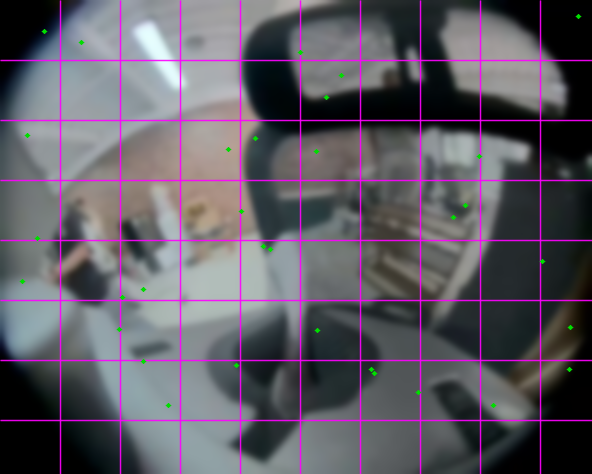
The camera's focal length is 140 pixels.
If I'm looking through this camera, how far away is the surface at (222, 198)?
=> ~2.03 m.
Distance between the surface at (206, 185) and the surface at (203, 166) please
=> ~0.30 m.
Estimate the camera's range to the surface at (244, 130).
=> ~1.75 m.
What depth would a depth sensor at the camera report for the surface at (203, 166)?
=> ~1.76 m.
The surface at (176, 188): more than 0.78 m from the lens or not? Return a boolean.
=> True
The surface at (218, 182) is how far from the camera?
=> ~1.93 m.
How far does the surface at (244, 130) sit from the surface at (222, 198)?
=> ~1.11 m.
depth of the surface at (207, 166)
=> ~1.78 m.
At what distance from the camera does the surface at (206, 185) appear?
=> ~1.87 m.
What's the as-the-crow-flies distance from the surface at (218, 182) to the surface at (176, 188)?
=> ~0.70 m.
